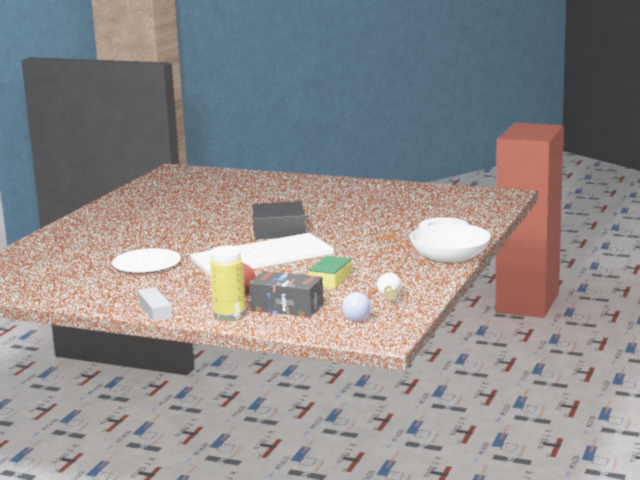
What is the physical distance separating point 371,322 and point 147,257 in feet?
2.152

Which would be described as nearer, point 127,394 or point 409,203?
point 409,203

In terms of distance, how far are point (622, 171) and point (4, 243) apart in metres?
3.088

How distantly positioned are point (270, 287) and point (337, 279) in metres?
0.200

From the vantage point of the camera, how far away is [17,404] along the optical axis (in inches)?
149.52

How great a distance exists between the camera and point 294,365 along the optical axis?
13.124ft

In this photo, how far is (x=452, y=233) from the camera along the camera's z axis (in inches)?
111.85

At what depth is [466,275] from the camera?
8.710 ft

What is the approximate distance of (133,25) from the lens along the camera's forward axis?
15.151ft

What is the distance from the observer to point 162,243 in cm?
293.9

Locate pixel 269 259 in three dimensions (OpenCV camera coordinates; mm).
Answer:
(-114, 44, 2759)

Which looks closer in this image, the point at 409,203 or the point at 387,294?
the point at 387,294

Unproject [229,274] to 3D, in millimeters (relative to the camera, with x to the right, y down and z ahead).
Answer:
(-179, 68, 2418)

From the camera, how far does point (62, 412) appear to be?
3.733 meters

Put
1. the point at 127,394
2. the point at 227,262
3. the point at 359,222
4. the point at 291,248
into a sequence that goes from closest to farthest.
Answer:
the point at 227,262, the point at 291,248, the point at 359,222, the point at 127,394

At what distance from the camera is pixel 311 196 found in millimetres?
3272

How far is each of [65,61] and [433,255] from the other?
158.6cm
